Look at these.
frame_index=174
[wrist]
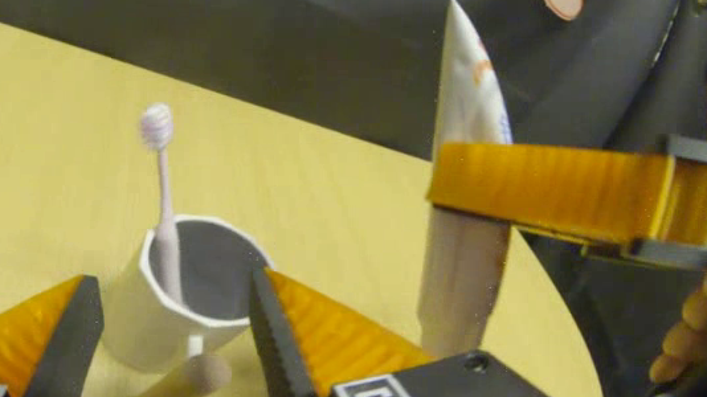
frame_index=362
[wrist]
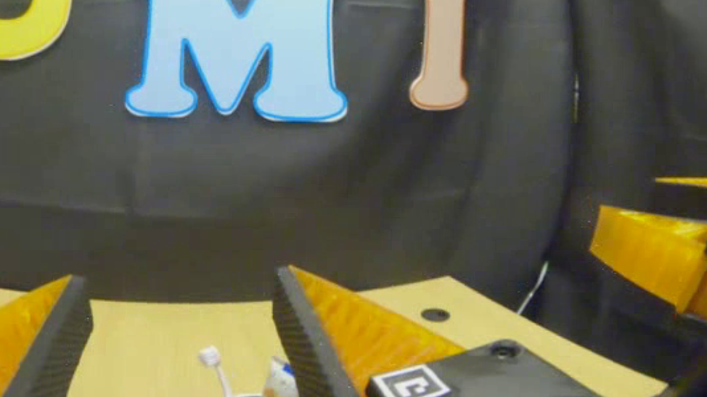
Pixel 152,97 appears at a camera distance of 51.1 cm.
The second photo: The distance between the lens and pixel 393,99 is 67.5 cm.
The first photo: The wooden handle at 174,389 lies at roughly 18.0 cm from the camera.
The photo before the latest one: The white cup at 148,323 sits 20.3 cm from the camera.
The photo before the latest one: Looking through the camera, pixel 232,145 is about 48.9 cm away.
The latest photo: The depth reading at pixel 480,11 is 67.5 cm.
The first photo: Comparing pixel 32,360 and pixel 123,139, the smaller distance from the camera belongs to pixel 32,360.
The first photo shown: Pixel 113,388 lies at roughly 21.4 cm from the camera.
